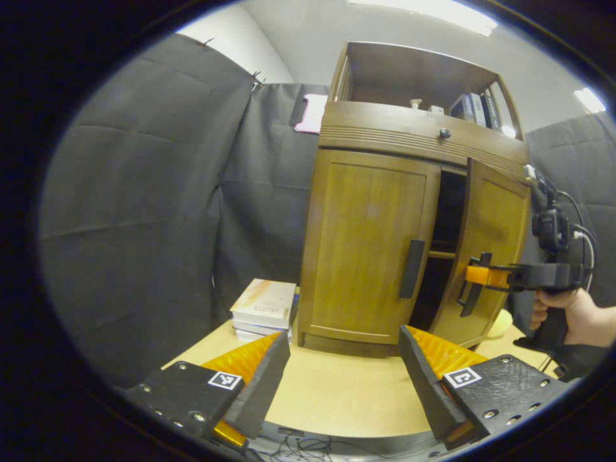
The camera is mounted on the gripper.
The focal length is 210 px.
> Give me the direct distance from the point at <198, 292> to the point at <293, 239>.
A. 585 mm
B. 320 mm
A.
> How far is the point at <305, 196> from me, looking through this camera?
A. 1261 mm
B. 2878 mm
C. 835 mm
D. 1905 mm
C.
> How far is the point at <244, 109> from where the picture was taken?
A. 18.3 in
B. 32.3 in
B.
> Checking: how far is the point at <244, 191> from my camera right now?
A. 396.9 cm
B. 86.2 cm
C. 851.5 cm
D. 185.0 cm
B.
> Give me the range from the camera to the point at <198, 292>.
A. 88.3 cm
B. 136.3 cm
A.
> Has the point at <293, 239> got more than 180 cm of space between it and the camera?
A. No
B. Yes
A.
